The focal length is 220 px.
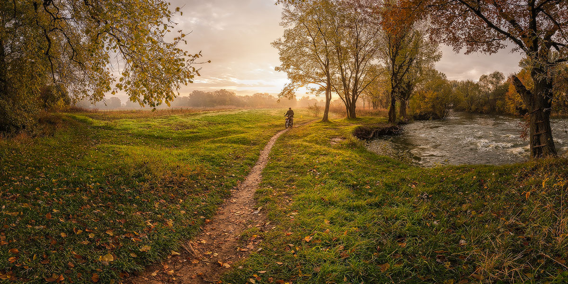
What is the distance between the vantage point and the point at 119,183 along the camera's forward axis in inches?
294

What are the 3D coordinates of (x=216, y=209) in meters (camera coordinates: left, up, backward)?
(2.27, -2.27, -7.32)

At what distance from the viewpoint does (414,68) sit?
1347 inches

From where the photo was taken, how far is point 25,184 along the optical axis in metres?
6.54

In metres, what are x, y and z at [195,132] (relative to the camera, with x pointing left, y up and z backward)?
(8.60, 0.94, -21.17)

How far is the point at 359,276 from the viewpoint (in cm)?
399

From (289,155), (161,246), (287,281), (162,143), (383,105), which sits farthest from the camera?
(383,105)

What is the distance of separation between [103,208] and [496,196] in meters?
10.9

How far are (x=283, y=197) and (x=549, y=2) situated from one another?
13227 mm

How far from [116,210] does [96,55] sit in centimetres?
623

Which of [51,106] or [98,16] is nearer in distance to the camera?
[98,16]

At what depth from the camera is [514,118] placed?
3341cm

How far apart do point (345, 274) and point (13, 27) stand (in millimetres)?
20414

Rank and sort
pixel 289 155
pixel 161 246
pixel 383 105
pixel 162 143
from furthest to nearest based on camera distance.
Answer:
pixel 383 105 → pixel 162 143 → pixel 289 155 → pixel 161 246

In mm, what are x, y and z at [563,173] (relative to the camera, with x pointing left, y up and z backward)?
(-7861, -871, -6137)

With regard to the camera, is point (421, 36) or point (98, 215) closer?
point (98, 215)

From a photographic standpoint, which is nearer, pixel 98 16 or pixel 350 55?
pixel 98 16

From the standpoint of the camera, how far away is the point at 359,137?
66.1ft

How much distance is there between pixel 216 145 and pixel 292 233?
10982 millimetres

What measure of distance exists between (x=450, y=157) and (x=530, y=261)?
11.6m

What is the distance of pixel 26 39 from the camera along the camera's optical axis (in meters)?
11.7

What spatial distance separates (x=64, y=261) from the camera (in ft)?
13.6

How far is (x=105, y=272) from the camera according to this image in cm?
416
